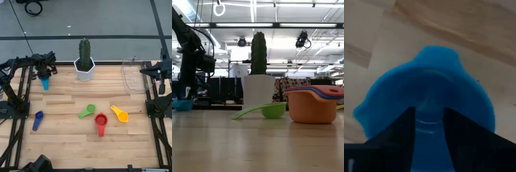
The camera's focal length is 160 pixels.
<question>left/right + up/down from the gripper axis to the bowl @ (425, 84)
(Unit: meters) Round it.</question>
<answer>0.00 meters left / 0.02 meters up</answer>
